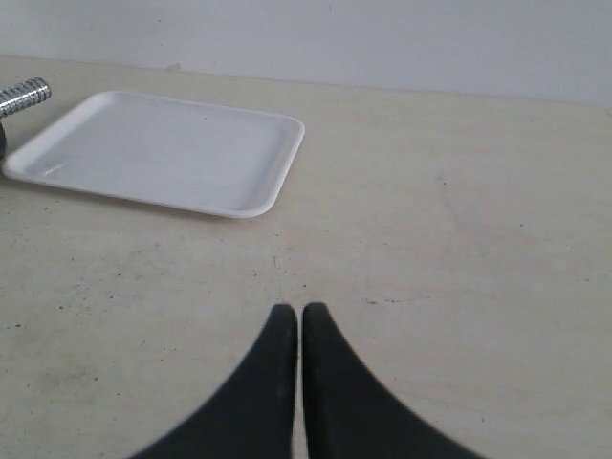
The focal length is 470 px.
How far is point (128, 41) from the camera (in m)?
0.649
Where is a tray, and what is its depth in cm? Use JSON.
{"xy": [278, 183], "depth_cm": 44.9}
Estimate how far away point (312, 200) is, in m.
0.436
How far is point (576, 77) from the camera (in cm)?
61.8
